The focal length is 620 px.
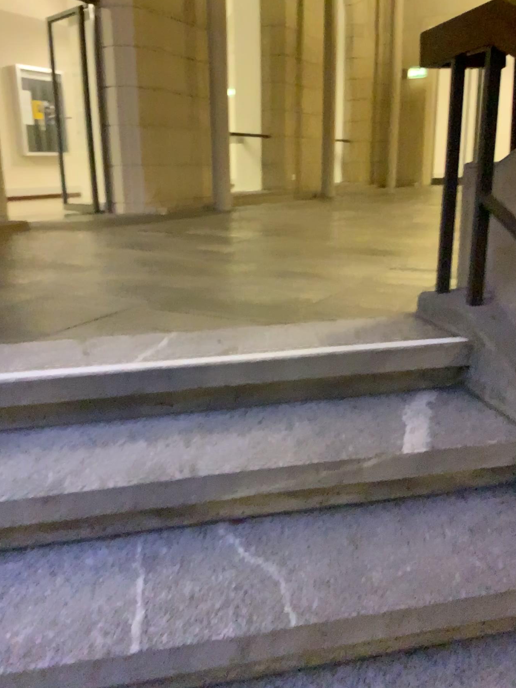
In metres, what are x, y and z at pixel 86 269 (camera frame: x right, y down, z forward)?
(-0.86, -0.37, 3.07)

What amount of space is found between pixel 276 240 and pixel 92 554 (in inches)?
115

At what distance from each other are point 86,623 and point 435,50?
6.11 ft

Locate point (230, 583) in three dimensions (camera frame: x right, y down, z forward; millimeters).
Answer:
(-56, 486, 1269)

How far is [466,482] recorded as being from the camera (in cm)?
161

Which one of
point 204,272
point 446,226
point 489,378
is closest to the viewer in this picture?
point 489,378

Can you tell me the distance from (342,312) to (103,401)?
0.90 metres

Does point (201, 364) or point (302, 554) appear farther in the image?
point (201, 364)

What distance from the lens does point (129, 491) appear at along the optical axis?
1.36 metres

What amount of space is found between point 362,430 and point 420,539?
31 cm

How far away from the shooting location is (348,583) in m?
1.27

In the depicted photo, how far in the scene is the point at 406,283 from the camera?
104 inches

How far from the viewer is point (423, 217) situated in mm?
4806

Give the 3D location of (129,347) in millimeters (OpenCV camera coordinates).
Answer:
(-374, 9, 1798)

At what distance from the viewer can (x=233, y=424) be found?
163 cm

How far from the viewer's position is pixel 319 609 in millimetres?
1201

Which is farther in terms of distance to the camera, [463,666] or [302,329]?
[302,329]

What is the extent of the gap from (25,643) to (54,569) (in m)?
0.21

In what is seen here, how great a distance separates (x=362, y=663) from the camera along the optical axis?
1268mm

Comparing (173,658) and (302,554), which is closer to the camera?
(173,658)

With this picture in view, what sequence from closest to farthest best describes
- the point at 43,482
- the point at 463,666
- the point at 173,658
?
1. the point at 173,658
2. the point at 463,666
3. the point at 43,482

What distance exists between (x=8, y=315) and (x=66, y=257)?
4.26 ft

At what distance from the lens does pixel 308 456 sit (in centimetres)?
148
